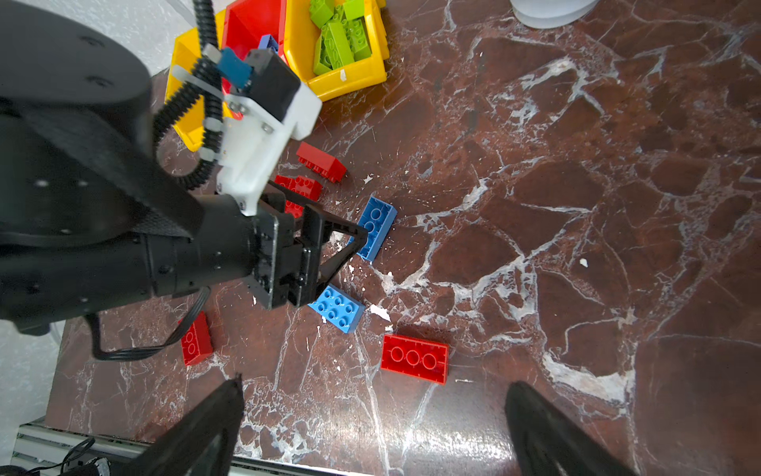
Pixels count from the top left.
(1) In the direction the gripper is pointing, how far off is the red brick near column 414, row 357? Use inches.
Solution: 5.0
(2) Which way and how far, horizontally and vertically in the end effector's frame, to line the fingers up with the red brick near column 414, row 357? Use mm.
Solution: 42 right, then 128 down
